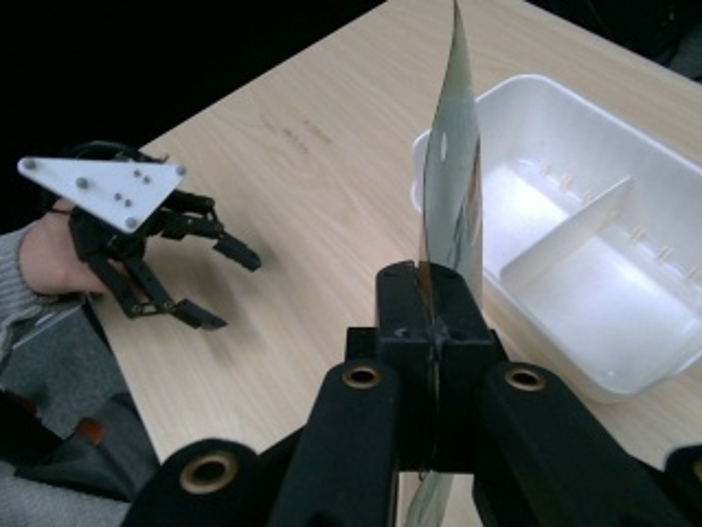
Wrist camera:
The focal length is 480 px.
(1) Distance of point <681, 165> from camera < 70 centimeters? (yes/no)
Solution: Yes
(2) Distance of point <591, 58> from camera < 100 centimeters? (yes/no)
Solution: Yes
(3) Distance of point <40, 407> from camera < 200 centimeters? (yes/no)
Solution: Yes
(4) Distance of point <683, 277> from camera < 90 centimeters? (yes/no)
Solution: Yes
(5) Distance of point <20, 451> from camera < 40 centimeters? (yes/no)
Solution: No
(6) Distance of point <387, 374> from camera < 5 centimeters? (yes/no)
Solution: No
